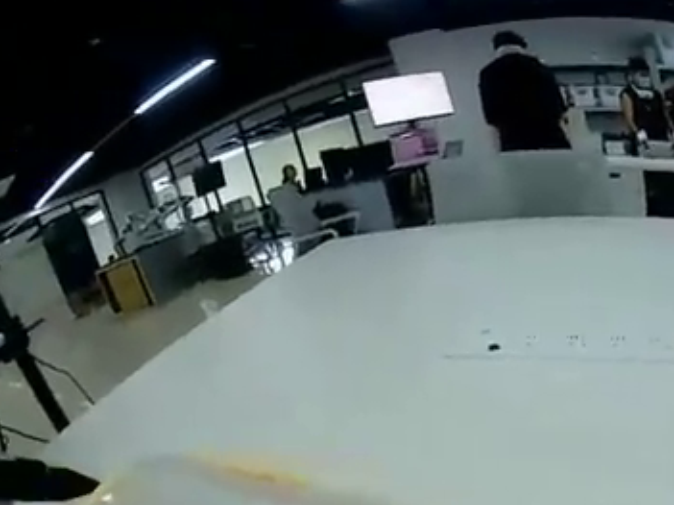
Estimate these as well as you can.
**Estimate how far from the lens the point at (411,148) is. Measure in meters. Answer in JSON.**
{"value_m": 2.91}

**Range to the point at (308,116), in meters? Answer in JSON.**
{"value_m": 5.40}

**Can you tell if the point at (143,116) is closer to the camera than the point at (505,429)? Answer in JSON.**
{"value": false}

**What's the straight distance from the point at (143,116) over to the point at (411,148), in meters? Answer in JSON.**
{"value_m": 3.77}

**Tell me if the point at (302,110) is nearer to the camera than 3 m. Answer in JSON.**
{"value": false}

**What's the length of the vector from the point at (302,110) to the point at (54,225), in meters? Answer in JSON.**
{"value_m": 3.80}

**What's the depth to the point at (54,225), in meters? Answer in JSON.**
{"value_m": 4.81}

**What is the distance between the point at (308,116) and the point at (505,429), measured point to point, in meters? Answer in JSON.**
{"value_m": 5.56}

